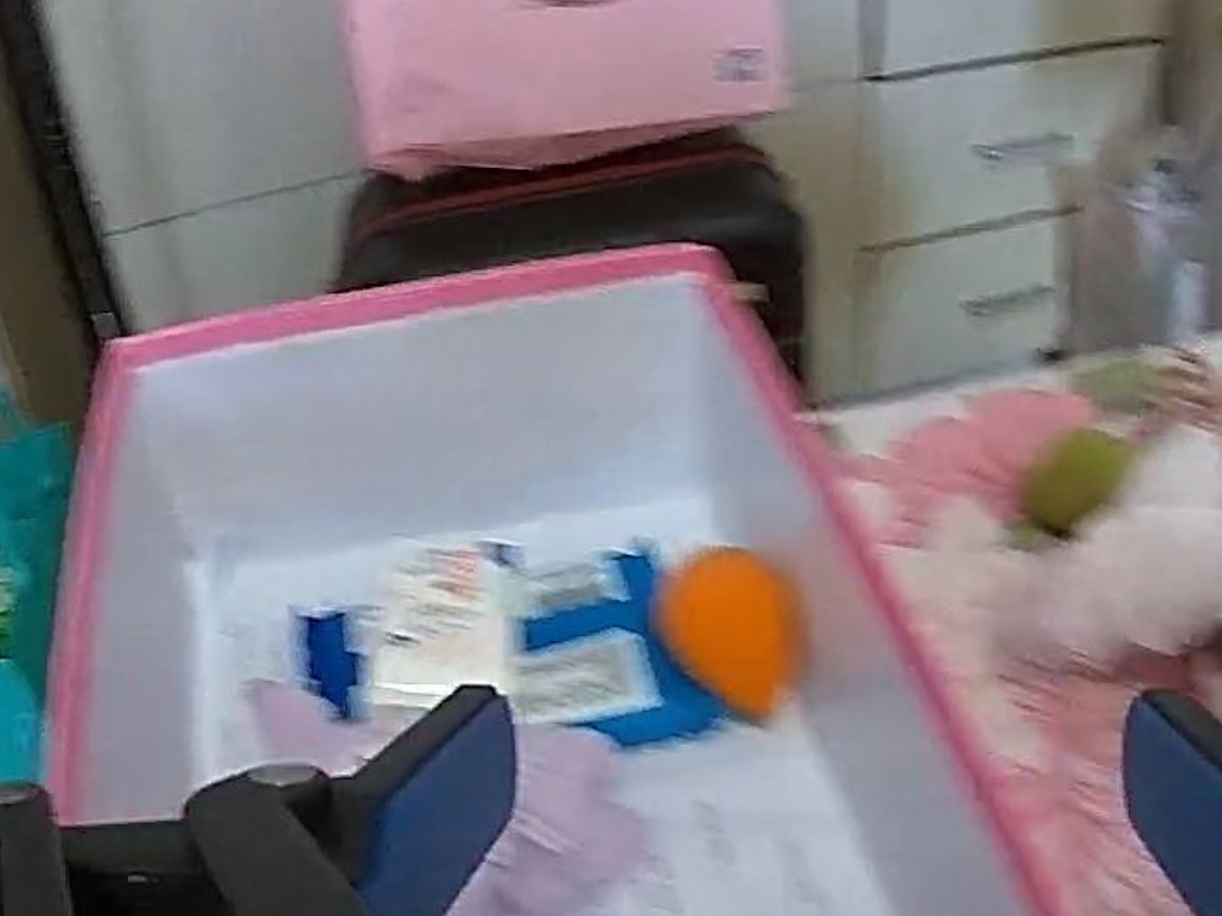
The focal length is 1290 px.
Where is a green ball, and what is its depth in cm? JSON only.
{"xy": [1075, 470], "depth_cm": 46.7}
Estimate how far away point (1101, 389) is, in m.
0.565
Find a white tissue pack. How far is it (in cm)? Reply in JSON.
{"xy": [445, 631], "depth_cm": 37.3}
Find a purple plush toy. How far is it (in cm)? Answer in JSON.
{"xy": [560, 826], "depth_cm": 34.5}
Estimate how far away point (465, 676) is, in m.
0.356
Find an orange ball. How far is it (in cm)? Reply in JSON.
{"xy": [728, 623], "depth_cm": 39.0}
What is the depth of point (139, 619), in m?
0.349
